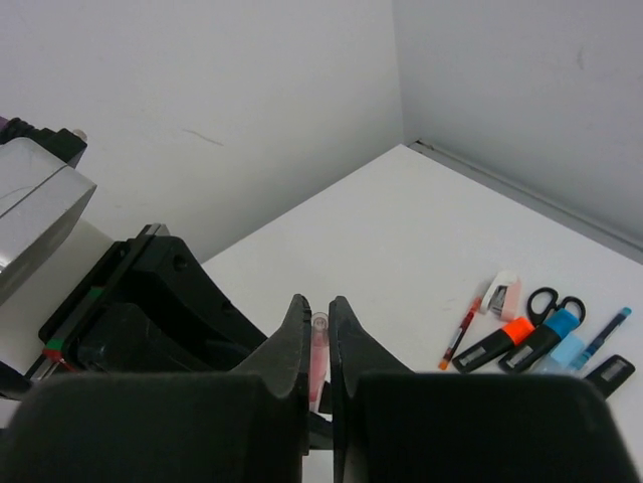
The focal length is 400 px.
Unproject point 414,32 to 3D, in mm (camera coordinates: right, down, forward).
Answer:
(167, -402, 745)

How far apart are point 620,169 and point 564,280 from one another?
18.3cm

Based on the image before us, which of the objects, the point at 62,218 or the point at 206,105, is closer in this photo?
the point at 62,218

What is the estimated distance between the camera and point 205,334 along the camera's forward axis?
6.87 inches

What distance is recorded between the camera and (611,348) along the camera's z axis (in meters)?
0.449

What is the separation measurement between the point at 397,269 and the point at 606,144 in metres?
0.341

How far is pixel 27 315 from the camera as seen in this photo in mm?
131

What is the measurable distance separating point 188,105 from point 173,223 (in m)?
0.220

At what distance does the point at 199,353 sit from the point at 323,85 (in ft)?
2.248

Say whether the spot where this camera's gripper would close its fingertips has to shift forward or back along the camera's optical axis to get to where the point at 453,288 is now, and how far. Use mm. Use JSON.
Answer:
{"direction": "forward", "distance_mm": 404}

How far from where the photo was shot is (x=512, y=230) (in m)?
0.601

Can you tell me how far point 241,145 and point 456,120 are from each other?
0.419 m

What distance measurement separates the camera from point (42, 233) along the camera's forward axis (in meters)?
0.106

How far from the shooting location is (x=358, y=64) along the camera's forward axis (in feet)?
2.557

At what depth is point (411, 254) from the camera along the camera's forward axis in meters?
0.613

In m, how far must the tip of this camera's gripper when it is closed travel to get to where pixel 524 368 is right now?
0.392

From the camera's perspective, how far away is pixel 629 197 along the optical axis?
55.9 cm

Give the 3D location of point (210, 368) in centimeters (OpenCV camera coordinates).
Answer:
(-5.0, 5.3, 16.9)

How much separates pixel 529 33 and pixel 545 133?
150mm

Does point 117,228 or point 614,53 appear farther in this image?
point 117,228

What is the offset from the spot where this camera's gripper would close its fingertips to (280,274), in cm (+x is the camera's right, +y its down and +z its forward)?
(-7.2, 2.5, 49.5)

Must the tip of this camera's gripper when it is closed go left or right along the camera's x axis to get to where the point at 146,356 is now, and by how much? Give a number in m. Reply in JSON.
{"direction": "left", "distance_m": 0.063}

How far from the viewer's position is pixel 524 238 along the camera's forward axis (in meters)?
0.585

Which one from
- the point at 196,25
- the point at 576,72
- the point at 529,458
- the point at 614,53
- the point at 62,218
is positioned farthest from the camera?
the point at 196,25

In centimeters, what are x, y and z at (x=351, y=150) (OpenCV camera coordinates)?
(5.5, -20.9, 88.1)

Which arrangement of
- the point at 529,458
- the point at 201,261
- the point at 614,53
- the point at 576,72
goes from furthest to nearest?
1. the point at 201,261
2. the point at 576,72
3. the point at 614,53
4. the point at 529,458

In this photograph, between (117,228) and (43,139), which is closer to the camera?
(43,139)
